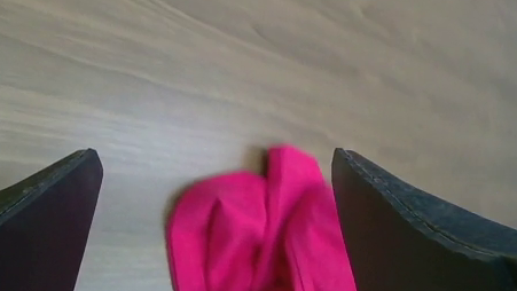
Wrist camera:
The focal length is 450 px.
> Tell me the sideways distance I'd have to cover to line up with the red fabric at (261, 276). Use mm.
27 mm to the right
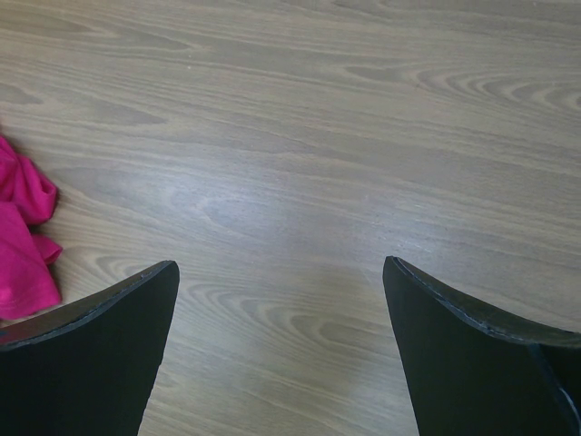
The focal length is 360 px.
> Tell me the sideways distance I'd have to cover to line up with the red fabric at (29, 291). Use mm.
210 mm to the left
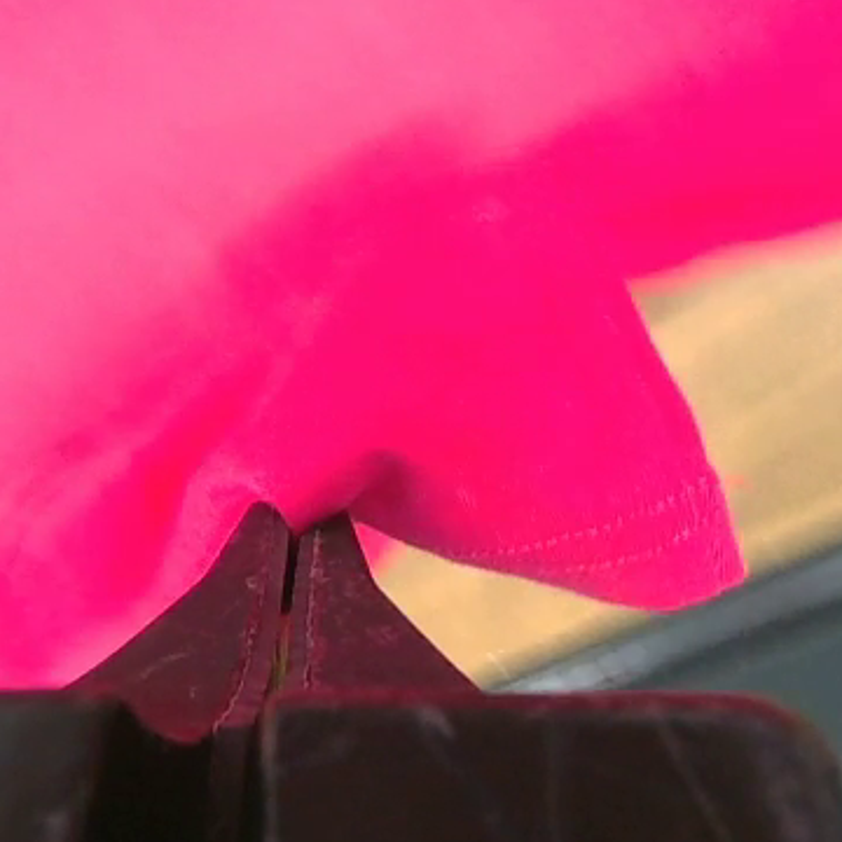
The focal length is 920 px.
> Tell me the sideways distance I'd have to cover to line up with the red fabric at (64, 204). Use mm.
52 mm to the left
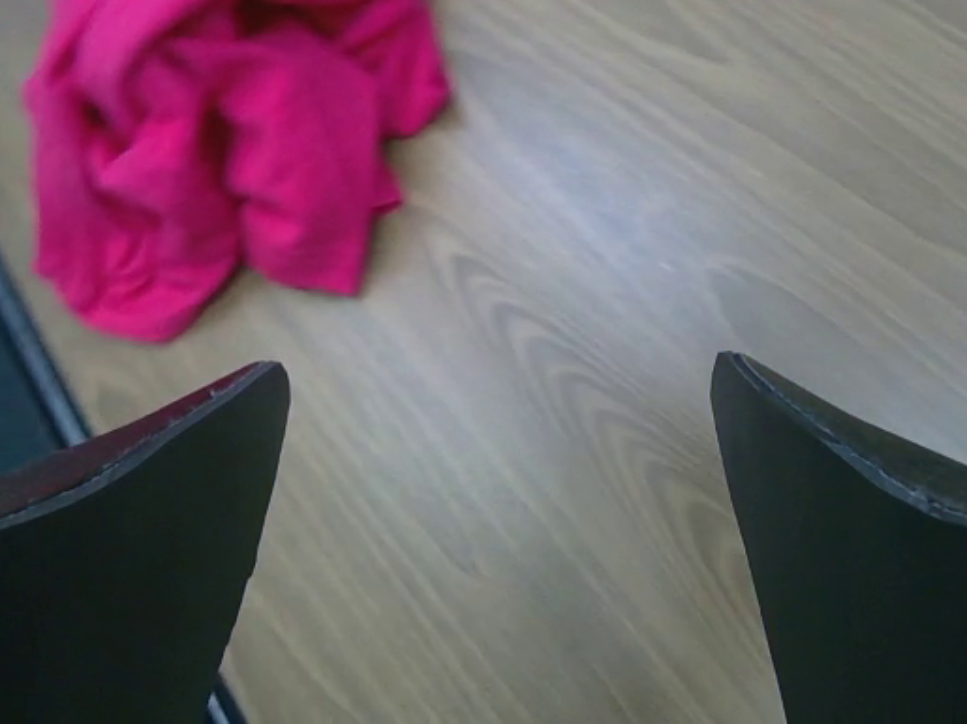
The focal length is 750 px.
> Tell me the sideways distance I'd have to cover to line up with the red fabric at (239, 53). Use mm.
102 mm to the left
